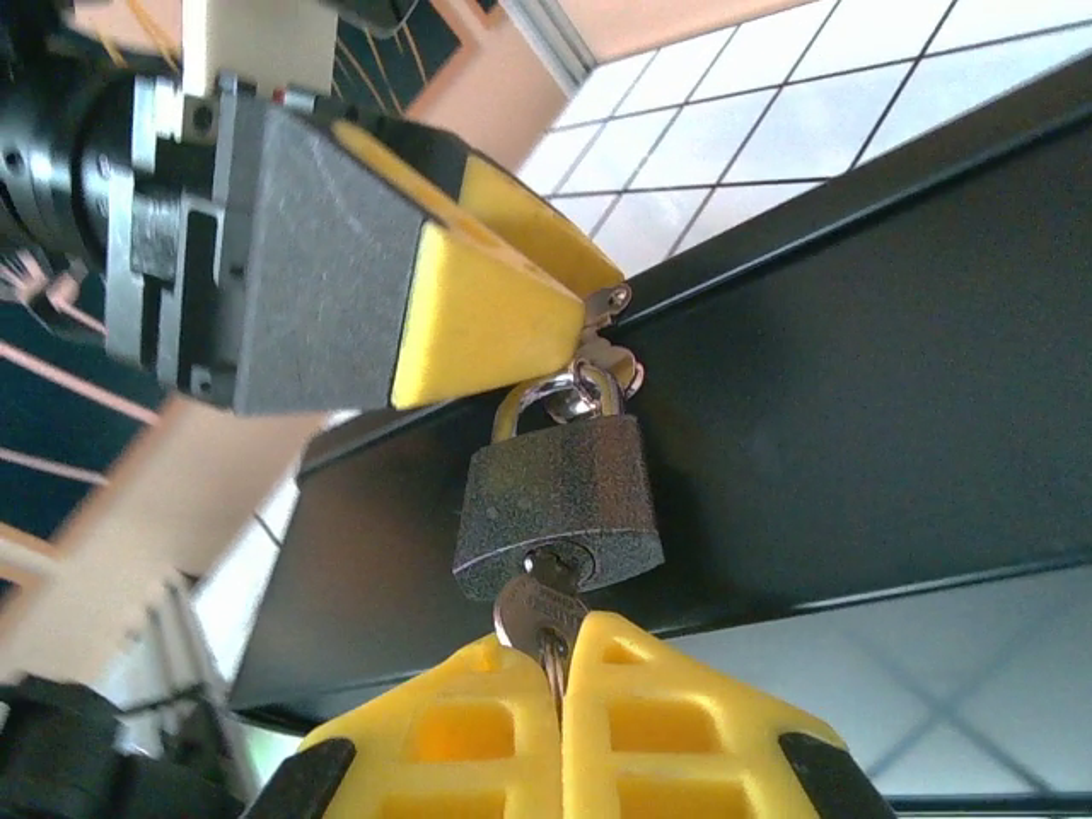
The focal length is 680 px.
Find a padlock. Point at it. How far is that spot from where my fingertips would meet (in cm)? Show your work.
Where the fingertips would meet: at (560, 665), depth ≈ 9.3 cm
Padlock: at (567, 490), depth ≈ 10.7 cm
Ahead = object depth - fingertip depth = 10.7 - 9.3 = 1.4 cm
Right of the fingertips ≈ 0.1 cm
Down from the fingertips ≈ -2.3 cm
Straight-line distance = √(ahead² + right² + down²) = √(1.4² + 0.1² + (-2.3)²) = 2.7 cm
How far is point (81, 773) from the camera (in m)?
0.35
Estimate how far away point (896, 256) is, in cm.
11.3
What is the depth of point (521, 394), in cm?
13.7
